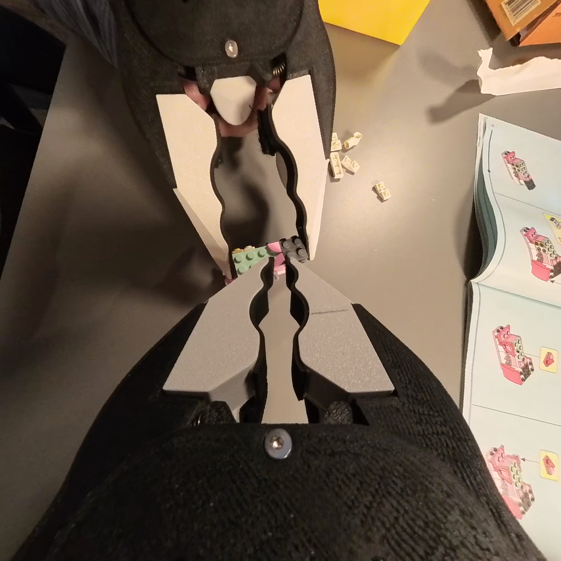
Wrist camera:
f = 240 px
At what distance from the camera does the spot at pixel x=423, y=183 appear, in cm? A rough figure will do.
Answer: 23 centimeters
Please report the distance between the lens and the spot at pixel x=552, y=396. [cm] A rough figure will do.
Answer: 20 centimeters
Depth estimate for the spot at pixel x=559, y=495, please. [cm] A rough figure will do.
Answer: 18 centimeters
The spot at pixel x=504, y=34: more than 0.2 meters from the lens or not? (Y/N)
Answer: Y
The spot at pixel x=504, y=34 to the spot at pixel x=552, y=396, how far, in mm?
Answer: 382 millimeters
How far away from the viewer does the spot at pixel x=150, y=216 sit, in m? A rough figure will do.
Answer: 0.19 meters
